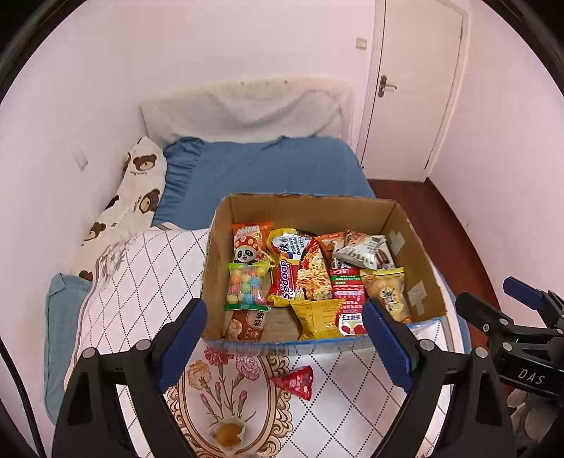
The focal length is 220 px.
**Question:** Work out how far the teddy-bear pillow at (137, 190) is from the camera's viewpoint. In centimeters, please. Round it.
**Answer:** 100

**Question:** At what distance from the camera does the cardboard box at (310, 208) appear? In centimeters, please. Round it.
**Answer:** 39

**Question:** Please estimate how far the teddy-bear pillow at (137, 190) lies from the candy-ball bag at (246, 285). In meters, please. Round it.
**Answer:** 1.07

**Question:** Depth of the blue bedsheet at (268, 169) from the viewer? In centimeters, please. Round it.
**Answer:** 121

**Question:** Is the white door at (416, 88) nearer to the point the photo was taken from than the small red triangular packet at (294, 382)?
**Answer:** no

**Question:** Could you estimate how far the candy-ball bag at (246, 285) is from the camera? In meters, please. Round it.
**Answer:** 0.34

